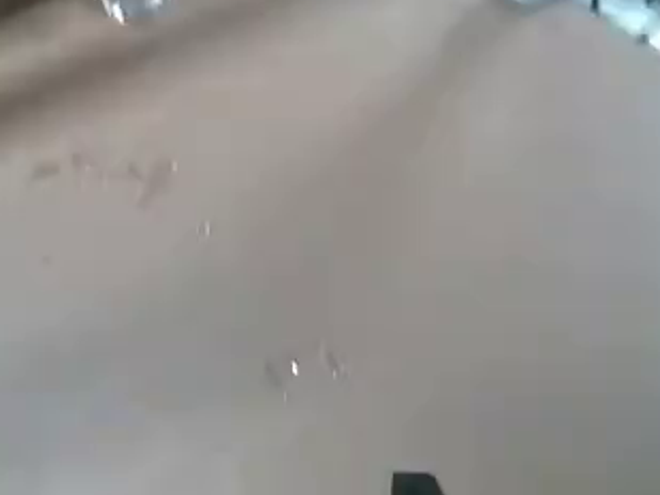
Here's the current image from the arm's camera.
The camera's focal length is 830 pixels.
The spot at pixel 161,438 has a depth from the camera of 47.5 cm.
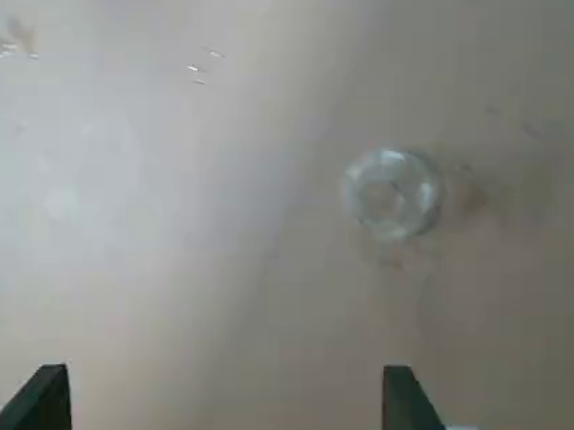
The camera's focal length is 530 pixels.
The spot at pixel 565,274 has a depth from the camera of 47.1 cm.
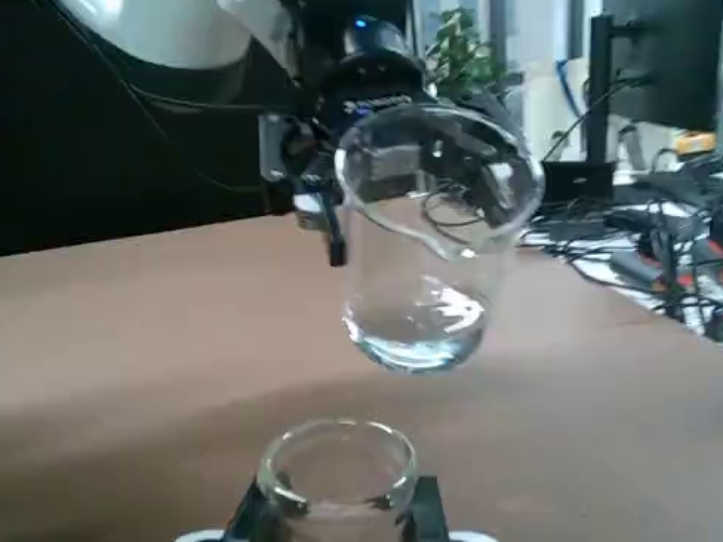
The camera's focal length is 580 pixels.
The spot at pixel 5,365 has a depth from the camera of 65.7 cm.
